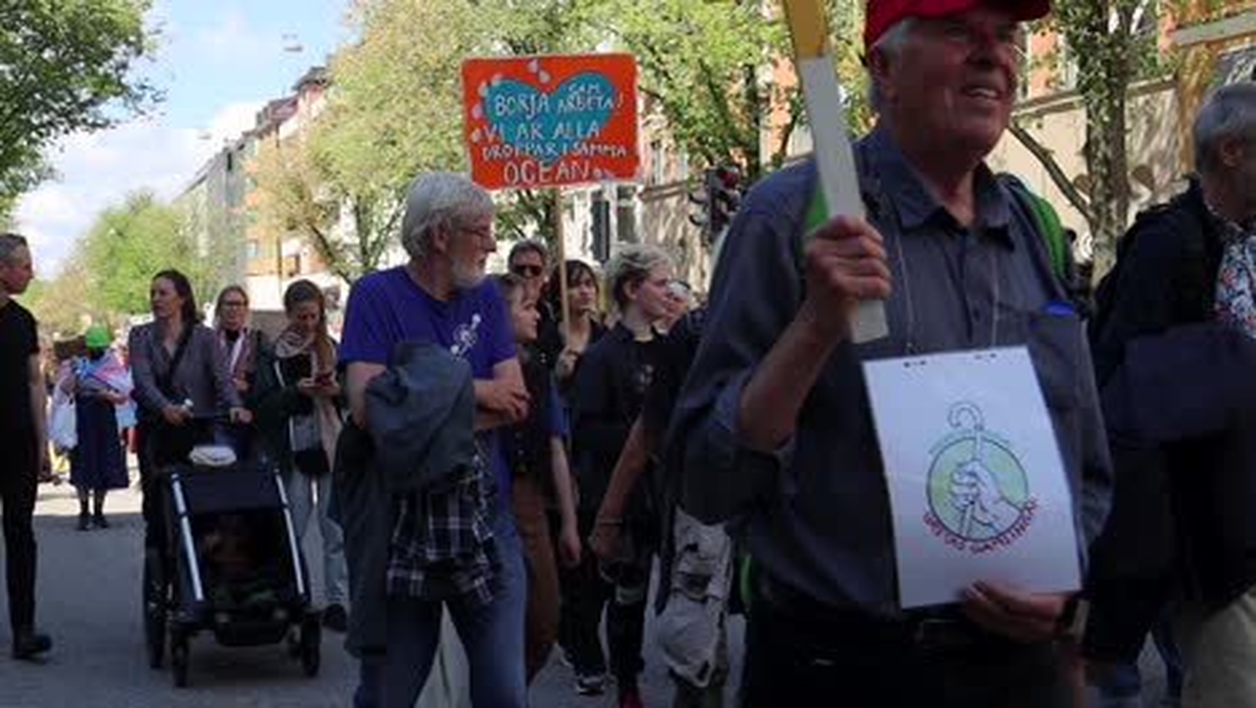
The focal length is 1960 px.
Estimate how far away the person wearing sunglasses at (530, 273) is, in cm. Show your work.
Opposite edges: (537, 239), (542, 315)
Real size: about 37.4 cm
Apparent size = sqrt((542 - 537)^2 + (315 - 239)^2) = 76 px
Distance from the camera = focal length * real size / apparent size = 1960 * 37.4 / 76 = 964.5 cm
